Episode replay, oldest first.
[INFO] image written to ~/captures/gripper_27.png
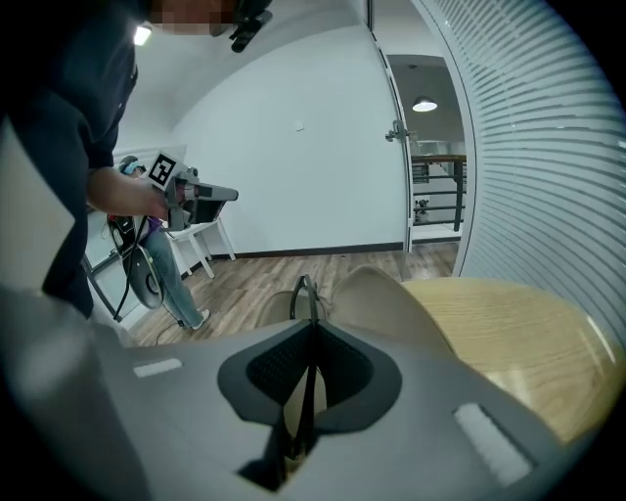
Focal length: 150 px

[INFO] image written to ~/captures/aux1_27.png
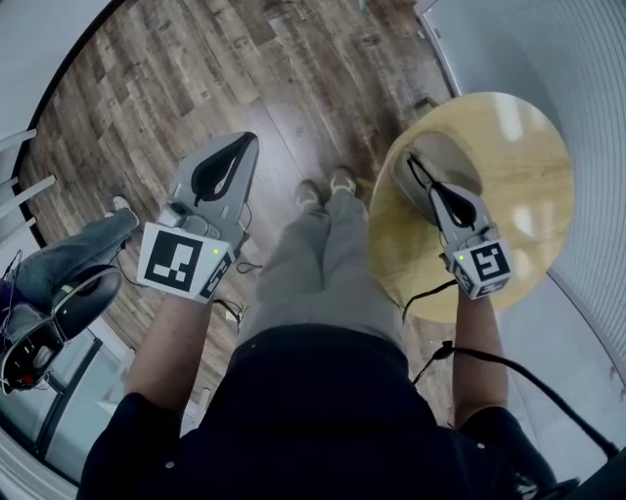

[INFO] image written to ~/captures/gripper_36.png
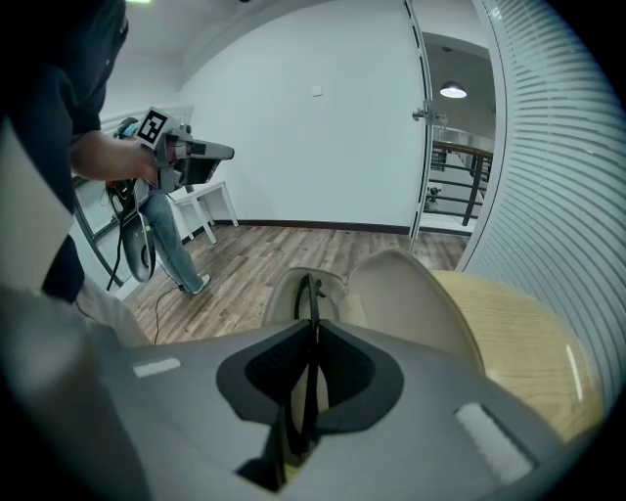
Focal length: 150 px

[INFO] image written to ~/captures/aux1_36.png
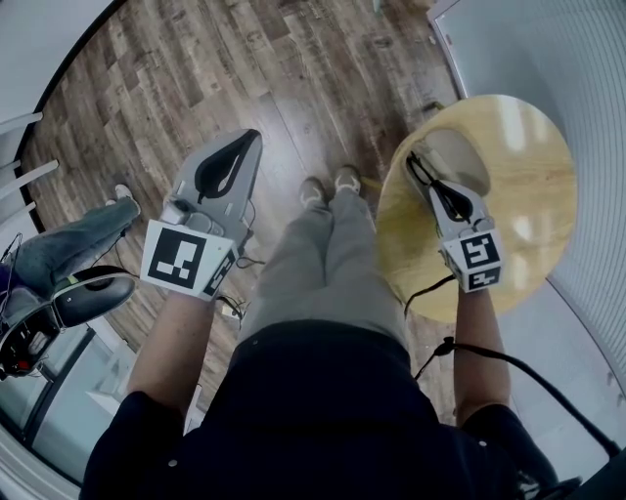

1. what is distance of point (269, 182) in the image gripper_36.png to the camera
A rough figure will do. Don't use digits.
five feet
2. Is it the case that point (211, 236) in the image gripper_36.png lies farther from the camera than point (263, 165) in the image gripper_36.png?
yes
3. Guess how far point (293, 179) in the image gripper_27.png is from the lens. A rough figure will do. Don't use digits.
five feet
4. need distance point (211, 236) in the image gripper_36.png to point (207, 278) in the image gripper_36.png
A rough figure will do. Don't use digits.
three feet
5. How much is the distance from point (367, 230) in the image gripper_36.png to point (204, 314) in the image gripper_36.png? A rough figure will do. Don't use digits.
six feet
